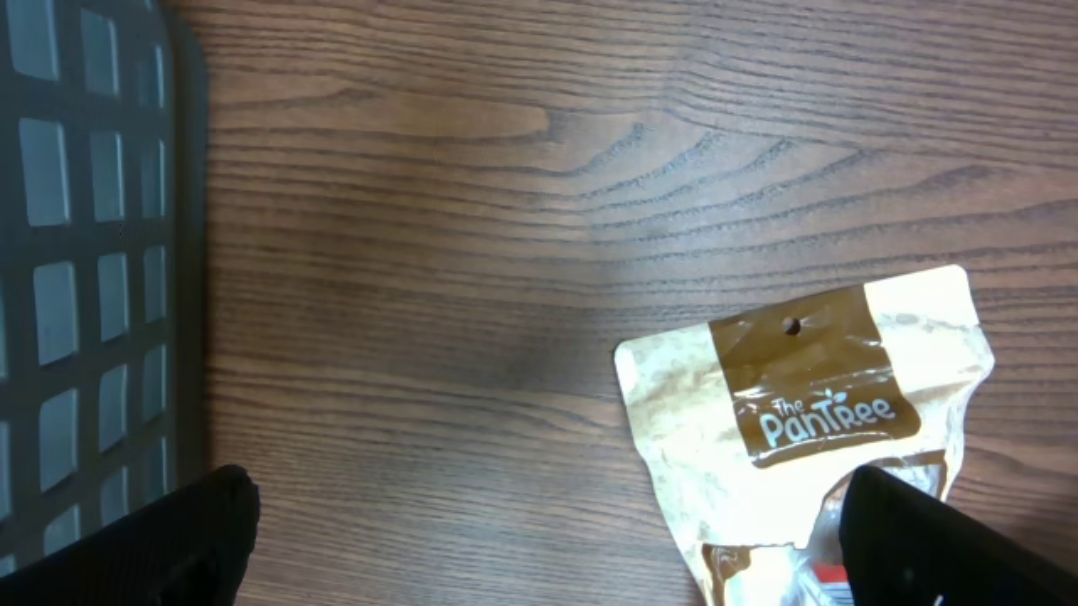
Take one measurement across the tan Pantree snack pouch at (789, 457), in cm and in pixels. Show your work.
Physical size ~ 14.7 cm
Endpoints: (655, 491), (964, 415)
Size in pixels = sqrt((964 - 655)**2 + (491 - 415)**2) = 318 px
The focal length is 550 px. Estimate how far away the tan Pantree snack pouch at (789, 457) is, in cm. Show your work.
Depth = focal length * physical size / size in pixels = 550 * 14.7 / 318 = 25.4 cm
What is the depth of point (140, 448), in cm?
19.0
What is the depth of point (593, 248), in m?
0.239
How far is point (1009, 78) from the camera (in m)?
0.225
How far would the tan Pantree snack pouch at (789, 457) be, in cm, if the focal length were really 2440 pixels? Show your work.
Depth = focal length * physical size / size in pixels = 2440 * 14.7 / 318 = 112.8 cm
